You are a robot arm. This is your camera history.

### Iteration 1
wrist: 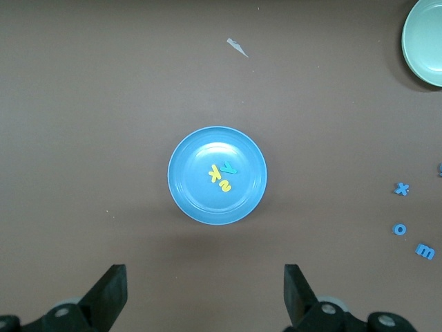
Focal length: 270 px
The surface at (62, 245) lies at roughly 56 cm from the camera.

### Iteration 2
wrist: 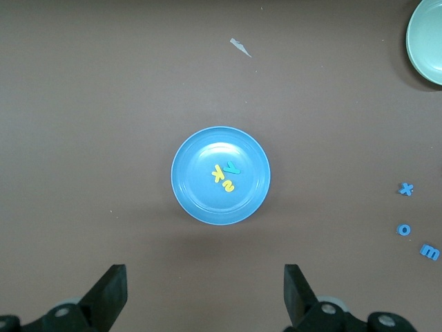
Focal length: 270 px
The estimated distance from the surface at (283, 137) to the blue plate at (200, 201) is 22 cm.
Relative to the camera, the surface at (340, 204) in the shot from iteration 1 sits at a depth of 57 cm.
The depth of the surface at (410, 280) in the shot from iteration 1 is 59 cm.
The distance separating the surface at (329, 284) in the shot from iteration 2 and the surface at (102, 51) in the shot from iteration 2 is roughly 68 cm.
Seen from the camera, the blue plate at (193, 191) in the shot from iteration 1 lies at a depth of 55 cm.
